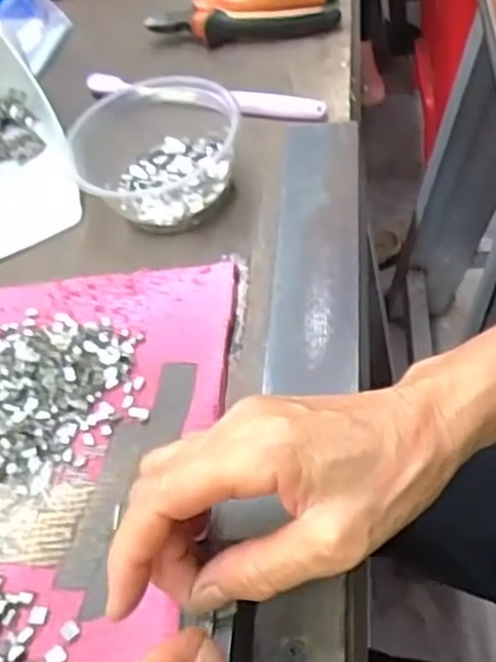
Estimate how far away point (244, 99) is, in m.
0.51
